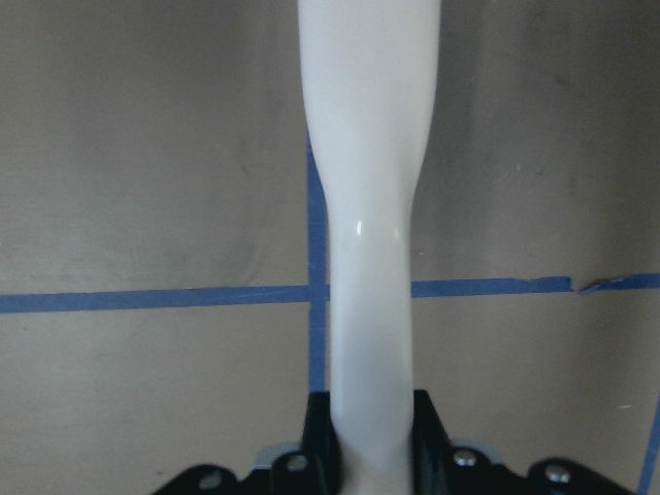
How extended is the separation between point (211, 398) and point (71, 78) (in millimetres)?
179

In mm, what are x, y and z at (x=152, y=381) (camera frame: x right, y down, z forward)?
(-99, 73, 264)

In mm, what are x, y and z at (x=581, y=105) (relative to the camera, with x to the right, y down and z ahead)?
(134, -77, 256)

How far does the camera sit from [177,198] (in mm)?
238

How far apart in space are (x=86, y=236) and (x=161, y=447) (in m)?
0.13

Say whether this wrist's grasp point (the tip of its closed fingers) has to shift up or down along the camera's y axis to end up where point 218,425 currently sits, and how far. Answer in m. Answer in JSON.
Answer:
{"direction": "down", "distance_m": 0.044}

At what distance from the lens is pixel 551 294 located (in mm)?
286

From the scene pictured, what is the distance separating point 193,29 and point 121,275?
12.5 cm

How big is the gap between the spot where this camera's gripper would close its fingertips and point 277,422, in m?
0.14

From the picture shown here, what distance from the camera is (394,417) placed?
0.411 feet

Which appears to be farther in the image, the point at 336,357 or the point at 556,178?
the point at 556,178

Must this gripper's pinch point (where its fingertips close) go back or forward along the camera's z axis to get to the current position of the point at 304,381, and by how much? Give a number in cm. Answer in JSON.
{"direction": "forward", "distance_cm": 11.7}

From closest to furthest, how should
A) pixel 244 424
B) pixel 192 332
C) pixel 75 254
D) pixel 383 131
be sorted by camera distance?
1. pixel 383 131
2. pixel 75 254
3. pixel 192 332
4. pixel 244 424

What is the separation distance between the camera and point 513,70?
245mm

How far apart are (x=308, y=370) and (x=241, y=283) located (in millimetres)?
66

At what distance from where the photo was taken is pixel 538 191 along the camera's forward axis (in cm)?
26.6

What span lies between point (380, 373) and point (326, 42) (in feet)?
0.27

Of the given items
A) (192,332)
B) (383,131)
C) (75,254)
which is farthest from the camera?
(192,332)

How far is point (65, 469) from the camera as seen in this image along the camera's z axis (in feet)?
0.89

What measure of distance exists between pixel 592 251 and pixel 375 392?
0.709 feet

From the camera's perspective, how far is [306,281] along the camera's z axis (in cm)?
26.1

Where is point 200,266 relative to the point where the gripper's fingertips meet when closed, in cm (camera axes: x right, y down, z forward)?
(-8.0, -4.9, 8.9)

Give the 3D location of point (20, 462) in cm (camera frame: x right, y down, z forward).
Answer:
(-17.4, 11.9, 26.6)

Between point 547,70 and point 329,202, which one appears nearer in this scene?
point 329,202

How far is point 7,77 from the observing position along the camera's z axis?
0.698 feet

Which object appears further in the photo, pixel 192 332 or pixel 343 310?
pixel 192 332

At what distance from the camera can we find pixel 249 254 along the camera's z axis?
0.826ft
